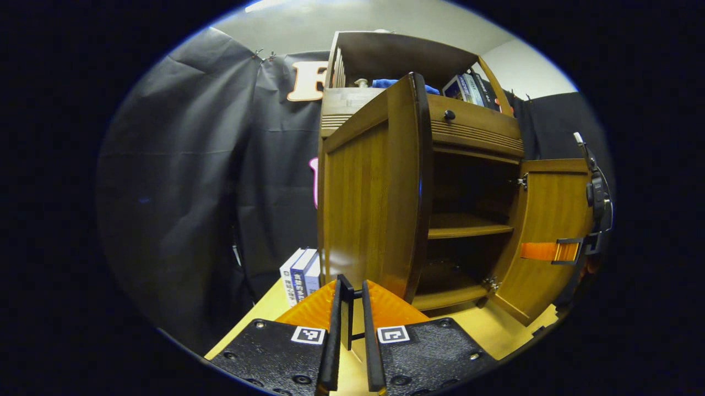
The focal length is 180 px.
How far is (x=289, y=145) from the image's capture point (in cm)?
68.2

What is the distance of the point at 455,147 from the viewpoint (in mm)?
325

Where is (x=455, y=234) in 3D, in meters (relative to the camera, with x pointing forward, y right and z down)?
(0.357, 0.244, 0.090)

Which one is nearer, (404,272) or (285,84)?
(404,272)

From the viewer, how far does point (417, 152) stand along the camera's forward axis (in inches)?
4.03

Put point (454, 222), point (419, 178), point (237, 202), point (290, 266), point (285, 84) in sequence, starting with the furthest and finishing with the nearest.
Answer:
point (285, 84) → point (237, 202) → point (454, 222) → point (290, 266) → point (419, 178)

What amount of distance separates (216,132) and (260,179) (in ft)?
0.927

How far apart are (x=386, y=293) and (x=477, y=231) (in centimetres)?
38.0

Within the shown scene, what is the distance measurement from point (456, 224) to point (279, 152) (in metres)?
0.717

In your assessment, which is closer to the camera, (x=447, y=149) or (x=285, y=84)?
(x=447, y=149)

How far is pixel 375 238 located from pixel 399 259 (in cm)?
4.0

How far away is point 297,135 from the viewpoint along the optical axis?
685mm

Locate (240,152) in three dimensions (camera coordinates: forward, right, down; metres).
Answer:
(0.520, -0.398, -0.197)

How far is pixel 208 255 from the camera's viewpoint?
393 millimetres

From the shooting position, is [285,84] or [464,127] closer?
[464,127]

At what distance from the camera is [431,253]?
0.754 m

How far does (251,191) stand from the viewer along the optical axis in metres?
0.596

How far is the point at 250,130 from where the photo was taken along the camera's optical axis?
0.545m

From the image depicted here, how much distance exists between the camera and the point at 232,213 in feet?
1.726

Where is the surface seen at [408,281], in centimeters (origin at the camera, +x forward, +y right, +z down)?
(11.1, 4.1, 6.7)

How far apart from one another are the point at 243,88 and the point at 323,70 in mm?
406

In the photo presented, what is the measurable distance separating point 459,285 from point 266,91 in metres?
1.243

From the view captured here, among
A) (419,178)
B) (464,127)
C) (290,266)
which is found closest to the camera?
(419,178)
